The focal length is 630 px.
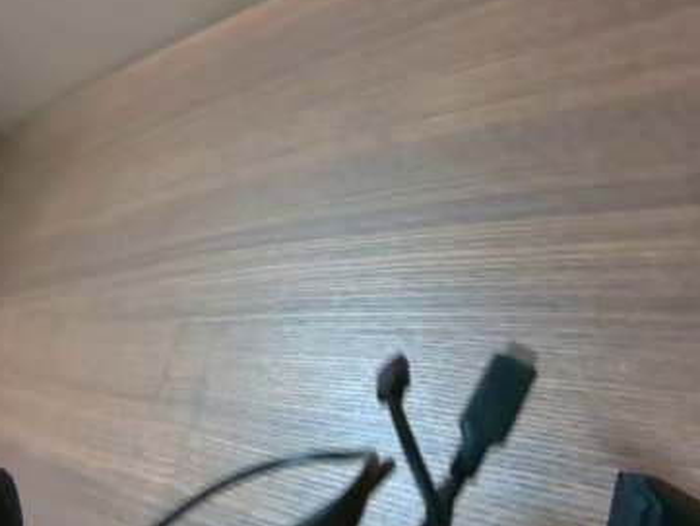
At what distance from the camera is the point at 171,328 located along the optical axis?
0.388 meters

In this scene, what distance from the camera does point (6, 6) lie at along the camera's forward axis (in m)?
0.627

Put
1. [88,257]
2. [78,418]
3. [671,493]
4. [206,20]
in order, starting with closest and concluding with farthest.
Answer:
[671,493] < [78,418] < [88,257] < [206,20]

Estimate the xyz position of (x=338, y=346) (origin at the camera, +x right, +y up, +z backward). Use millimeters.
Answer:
(-6, -39, -297)

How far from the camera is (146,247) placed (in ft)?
1.494

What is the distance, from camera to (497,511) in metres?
0.218

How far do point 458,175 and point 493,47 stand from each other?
77mm

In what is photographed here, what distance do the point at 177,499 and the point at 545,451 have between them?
0.633 feet

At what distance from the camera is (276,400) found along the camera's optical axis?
30.6 cm

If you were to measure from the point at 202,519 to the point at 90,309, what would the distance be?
22.6 cm

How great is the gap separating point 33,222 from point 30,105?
0.826 feet

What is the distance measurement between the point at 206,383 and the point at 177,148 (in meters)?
0.226

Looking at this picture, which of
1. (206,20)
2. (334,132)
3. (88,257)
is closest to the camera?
(334,132)

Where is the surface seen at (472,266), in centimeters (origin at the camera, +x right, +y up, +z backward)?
(5.2, -0.2, -27.1)

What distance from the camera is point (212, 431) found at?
32.4 centimetres

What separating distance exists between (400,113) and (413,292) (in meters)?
0.112

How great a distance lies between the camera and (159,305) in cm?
40.9

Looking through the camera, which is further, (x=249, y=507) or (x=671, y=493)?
(x=249, y=507)

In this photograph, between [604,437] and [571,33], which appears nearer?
[604,437]

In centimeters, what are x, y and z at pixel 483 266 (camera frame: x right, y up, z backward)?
(5.6, -0.2, -26.7)

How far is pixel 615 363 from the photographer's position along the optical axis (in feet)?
0.711

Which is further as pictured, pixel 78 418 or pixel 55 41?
pixel 55 41

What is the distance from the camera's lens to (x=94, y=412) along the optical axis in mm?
401
